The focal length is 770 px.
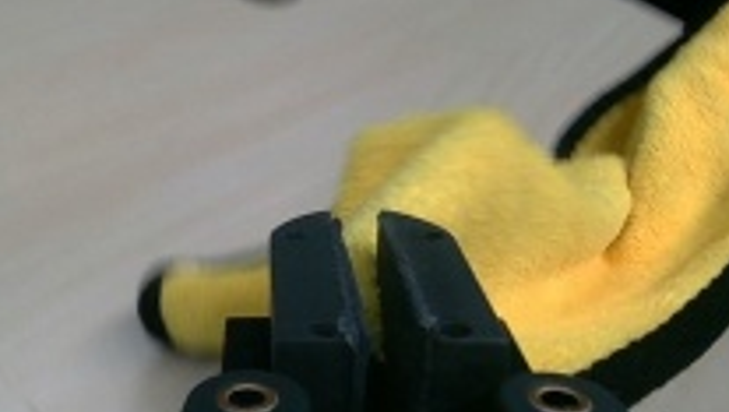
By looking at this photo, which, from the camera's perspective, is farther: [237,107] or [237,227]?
[237,107]

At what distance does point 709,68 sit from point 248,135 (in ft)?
0.670

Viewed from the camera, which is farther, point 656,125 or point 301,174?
point 301,174

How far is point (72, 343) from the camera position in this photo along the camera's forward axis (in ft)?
0.882

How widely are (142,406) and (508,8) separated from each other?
0.403 meters

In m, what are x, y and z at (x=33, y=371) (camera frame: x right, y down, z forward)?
(-0.116, 0.058, 0.256)

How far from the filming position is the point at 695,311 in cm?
20.8

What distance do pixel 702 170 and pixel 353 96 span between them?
0.688ft

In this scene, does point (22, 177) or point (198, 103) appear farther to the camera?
point (198, 103)

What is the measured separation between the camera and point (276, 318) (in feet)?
0.273

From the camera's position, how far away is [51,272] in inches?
11.40

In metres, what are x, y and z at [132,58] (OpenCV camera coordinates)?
(-0.127, -0.080, 0.408)

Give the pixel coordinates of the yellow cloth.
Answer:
(530, 241)

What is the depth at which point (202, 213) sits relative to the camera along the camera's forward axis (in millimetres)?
333

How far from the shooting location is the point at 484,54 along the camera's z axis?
1.632 feet

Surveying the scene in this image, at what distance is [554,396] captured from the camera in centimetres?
7.6

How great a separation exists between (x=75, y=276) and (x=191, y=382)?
0.219ft

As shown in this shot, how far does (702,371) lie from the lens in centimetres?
33.7
